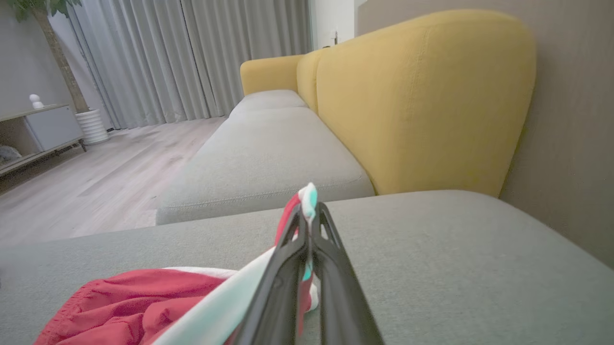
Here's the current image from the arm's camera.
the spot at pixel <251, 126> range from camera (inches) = 40.7
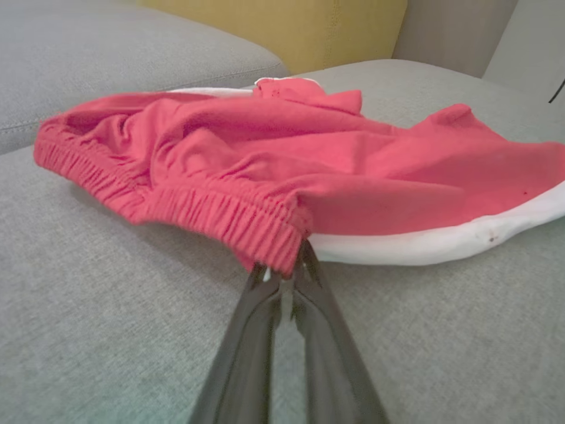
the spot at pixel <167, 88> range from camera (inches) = 17.1
